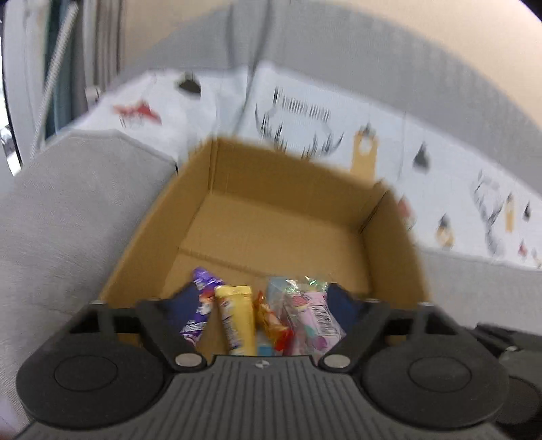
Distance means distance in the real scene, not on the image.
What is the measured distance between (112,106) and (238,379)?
0.374 m

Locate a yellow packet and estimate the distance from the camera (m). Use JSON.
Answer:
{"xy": [237, 322], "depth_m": 0.234}

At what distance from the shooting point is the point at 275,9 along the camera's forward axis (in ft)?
1.378

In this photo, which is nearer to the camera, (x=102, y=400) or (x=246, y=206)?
(x=102, y=400)

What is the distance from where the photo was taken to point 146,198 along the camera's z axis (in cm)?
23.1

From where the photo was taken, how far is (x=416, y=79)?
465mm

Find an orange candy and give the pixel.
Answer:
(271, 318)

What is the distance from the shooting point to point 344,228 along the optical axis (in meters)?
0.406

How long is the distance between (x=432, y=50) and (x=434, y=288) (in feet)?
1.963

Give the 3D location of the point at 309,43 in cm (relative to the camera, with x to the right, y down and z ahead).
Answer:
(9.6, -40.1, 44.0)

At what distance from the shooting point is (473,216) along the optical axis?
51.4 centimetres

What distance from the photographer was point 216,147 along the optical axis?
34.4cm

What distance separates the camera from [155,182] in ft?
0.816

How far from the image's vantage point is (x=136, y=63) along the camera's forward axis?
17.60 inches

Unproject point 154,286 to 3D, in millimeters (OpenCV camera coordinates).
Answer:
(-114, 61, 239)

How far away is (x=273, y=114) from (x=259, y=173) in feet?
0.514

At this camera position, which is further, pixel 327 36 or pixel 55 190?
pixel 327 36

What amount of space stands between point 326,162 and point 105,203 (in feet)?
1.321

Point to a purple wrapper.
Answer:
(205, 308)

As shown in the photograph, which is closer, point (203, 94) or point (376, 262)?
point (376, 262)
